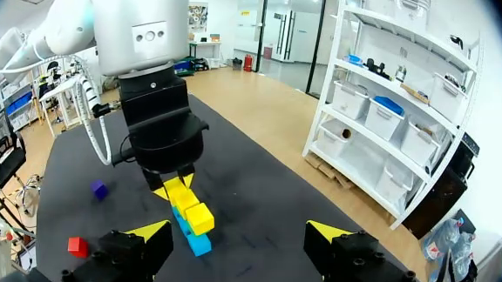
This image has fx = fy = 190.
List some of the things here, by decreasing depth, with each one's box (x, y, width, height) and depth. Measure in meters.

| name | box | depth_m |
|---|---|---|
| white plastic bin | [205, 58, 15, 12] | 4.037 |
| red fire extinguisher | [243, 55, 10, 17] | 3.802 |
| white plastic bin | [317, 119, 33, 39] | 1.402 |
| white storage shelf | [309, 142, 95, 76] | 1.321 |
| white plastic bin | [333, 81, 36, 38] | 1.161 |
| white plastic bin | [376, 158, 38, 47] | 1.035 |
| white plastic bin | [365, 98, 39, 42] | 1.018 |
| white storage shelf | [323, 105, 107, 76] | 0.984 |
| purple cube | [91, 180, 17, 21] | 0.310 |
| yellow cube | [167, 186, 22, 21] | 0.265 |
| blue block | [173, 207, 39, 50] | 0.263 |
| yellow cube | [171, 189, 29, 31] | 0.259 |
| yellow cube | [186, 204, 28, 32] | 0.239 |

